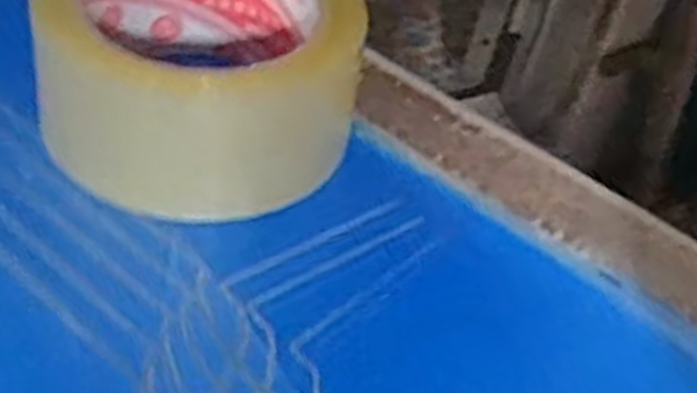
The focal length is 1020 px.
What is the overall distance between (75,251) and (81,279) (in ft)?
0.042

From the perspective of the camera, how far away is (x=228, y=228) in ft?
1.030

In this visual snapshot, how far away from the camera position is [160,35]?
1.216ft

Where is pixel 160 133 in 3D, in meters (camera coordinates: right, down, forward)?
(-0.056, -0.019, 0.302)

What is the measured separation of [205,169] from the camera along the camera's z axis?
0.310 metres

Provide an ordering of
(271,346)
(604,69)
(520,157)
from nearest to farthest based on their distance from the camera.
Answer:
1. (271,346)
2. (520,157)
3. (604,69)

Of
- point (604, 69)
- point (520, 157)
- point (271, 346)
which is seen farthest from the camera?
point (604, 69)

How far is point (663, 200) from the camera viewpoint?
1.239 meters

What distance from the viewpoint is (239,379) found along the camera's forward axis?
27.5 cm

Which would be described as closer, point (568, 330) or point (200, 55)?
point (568, 330)

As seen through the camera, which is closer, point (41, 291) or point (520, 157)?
point (41, 291)

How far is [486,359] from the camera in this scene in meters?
0.299

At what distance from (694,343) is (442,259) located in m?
0.077

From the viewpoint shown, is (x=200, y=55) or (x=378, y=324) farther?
(x=200, y=55)

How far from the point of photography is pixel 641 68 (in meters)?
1.160

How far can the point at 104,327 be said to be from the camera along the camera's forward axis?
0.936 ft

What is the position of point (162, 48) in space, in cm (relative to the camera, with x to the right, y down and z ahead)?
(-6.9, -5.5, 37.5)

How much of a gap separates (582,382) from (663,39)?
3.010ft

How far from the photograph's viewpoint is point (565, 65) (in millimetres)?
1212

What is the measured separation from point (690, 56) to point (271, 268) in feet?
3.163

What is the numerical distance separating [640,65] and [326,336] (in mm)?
947

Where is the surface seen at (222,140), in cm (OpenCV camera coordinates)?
(-3.8, -1.7, 30.3)

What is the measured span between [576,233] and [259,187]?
104mm
